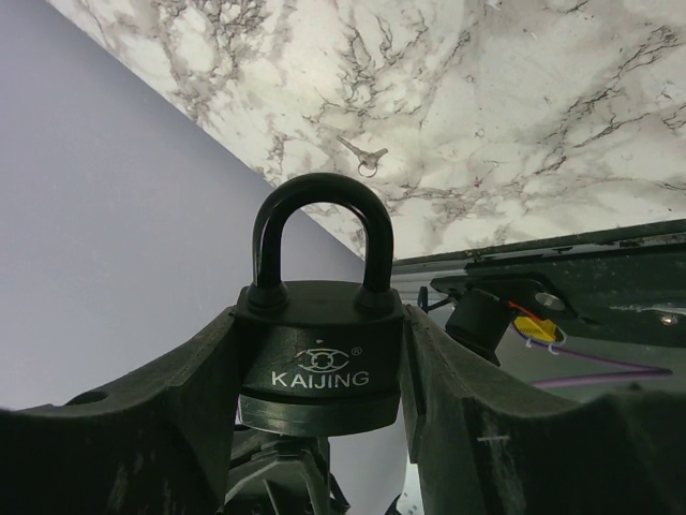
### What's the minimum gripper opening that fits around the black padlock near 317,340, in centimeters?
5.4

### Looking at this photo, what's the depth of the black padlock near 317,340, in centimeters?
12.8

